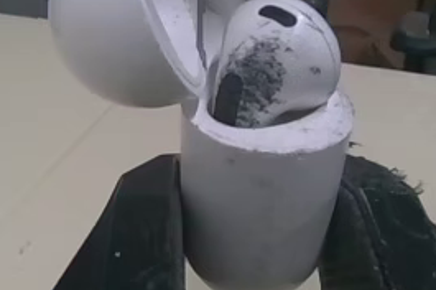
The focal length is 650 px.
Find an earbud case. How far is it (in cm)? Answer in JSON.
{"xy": [262, 205], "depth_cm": 7.3}
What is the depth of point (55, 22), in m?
0.08
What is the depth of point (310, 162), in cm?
7.0
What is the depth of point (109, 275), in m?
0.07
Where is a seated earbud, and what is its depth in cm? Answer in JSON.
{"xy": [274, 63], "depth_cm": 7.0}
